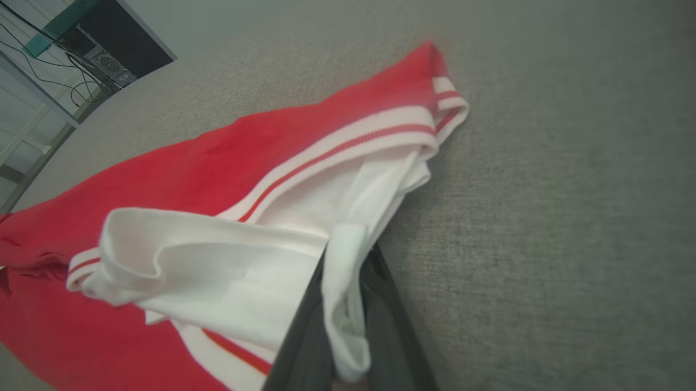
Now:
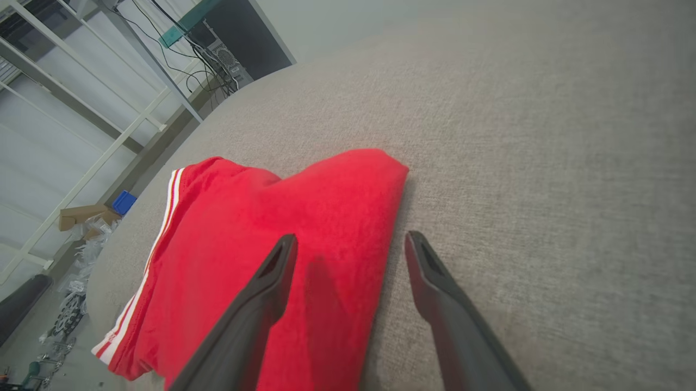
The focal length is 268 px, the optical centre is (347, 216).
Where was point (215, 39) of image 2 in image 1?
[94, 45]
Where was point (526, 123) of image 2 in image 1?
[304, 92]
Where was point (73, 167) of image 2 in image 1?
out of view
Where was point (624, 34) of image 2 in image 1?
[378, 13]
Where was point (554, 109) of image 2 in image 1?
[322, 79]
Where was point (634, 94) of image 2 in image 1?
[368, 58]
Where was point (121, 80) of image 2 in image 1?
out of view
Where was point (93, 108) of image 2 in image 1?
out of view
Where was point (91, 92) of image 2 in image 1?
out of view
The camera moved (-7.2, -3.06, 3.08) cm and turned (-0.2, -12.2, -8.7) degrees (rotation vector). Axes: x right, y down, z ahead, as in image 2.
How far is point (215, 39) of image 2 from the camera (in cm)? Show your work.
Match in image 1: (94, 45)
Lens distortion: too large to triangulate
Depth by eye ≈ 105.6 cm
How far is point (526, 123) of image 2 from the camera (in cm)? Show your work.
Match in image 1: (304, 92)
Lens distortion: small
With the camera's turn undone = (304, 92) rotated by (0.2, 12.2, 8.7) degrees = (380, 91)
Shift in x = 380 - 526 = -146 px
Pixels from centre = 380 - 347 = 33 px
Depth = (focal length × move right - pixels from centre × move ahead) / shift = (268 × (-7.2) - 33 × 3.08) / (-146) = (-1929.6 - 101.64) / (-146) = -2031.24 / (-146) = 13.9 cm
